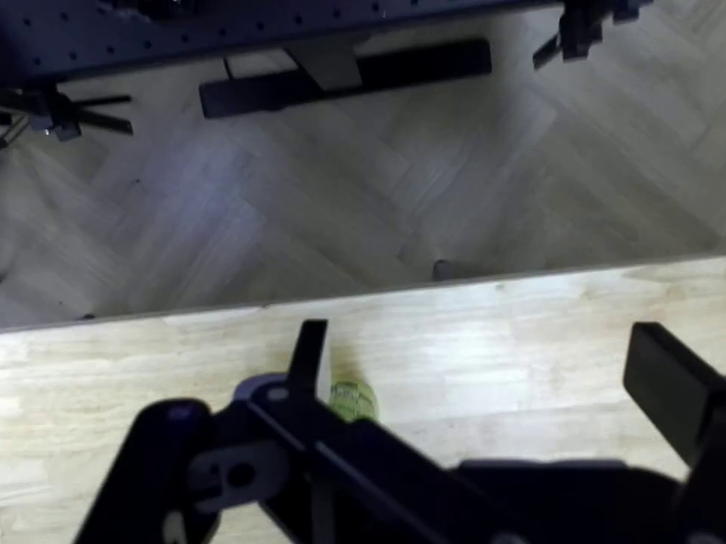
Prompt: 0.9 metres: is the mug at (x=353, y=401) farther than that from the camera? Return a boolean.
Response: false

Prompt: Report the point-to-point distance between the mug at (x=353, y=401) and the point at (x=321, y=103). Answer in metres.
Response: 0.90

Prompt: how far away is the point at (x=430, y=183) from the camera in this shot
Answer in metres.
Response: 1.27

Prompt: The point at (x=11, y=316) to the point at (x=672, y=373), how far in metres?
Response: 1.58

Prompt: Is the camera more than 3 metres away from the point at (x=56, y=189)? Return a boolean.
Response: false

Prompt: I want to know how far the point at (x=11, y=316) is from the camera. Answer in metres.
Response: 1.40

